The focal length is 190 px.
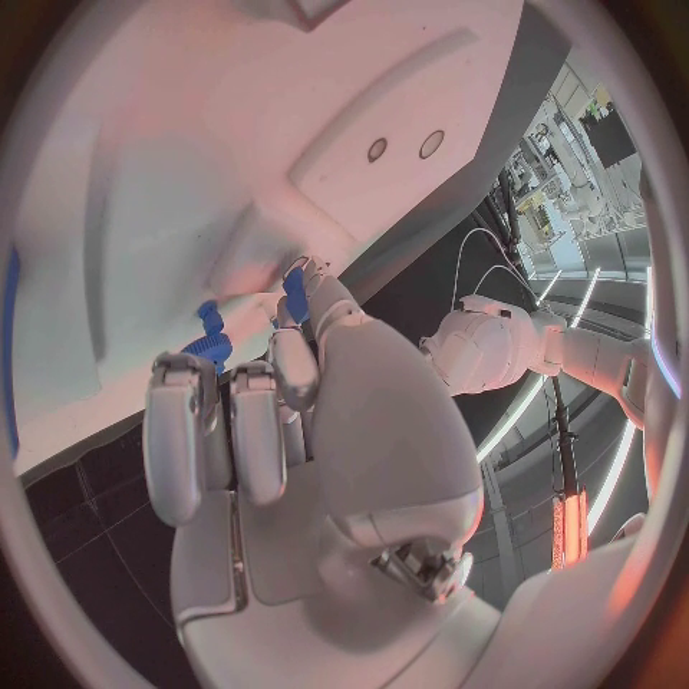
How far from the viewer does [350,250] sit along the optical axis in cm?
18.7

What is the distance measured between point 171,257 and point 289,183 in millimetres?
61

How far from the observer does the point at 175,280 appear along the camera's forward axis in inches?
2.90

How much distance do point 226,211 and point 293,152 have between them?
0.035 m

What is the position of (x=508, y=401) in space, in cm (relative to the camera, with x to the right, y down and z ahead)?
(118.8, 32.0, 101.7)

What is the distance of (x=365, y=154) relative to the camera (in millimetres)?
79

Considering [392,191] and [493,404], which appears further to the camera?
[493,404]

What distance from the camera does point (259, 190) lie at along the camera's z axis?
71 mm

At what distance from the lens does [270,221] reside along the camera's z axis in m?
0.088

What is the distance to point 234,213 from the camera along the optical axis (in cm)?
7.2

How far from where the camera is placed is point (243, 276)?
0.105 m

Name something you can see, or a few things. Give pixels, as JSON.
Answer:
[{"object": "board", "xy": [188, 158]}]

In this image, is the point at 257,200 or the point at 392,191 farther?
the point at 392,191

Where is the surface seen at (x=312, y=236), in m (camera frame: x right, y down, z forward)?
(-0.018, -0.058, 0.122)

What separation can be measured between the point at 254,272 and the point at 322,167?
0.064 metres

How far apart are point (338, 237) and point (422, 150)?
84mm

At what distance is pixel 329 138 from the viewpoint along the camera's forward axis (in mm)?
65

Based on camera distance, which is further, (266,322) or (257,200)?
(266,322)
